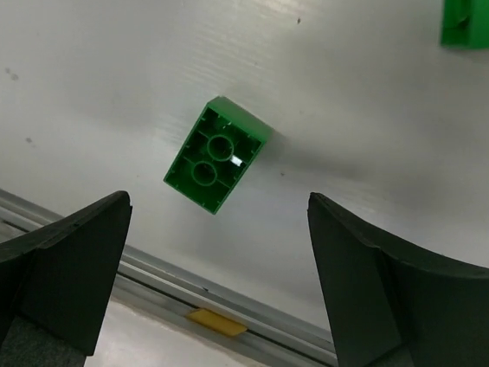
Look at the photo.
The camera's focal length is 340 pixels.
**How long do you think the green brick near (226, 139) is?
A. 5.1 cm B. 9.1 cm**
A

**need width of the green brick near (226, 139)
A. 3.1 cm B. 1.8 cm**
A

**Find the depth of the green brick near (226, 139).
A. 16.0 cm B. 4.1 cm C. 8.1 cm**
A

